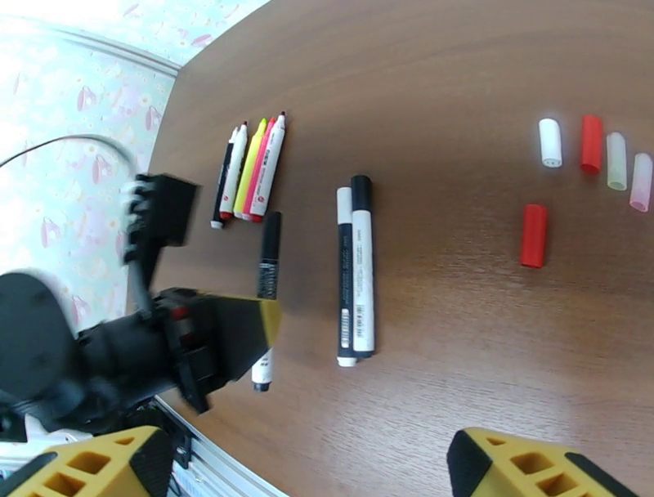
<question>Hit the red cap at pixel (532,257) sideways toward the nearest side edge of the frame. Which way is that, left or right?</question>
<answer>right</answer>
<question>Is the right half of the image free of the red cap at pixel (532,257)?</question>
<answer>no</answer>
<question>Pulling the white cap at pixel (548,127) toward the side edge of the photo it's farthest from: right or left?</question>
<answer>left</answer>
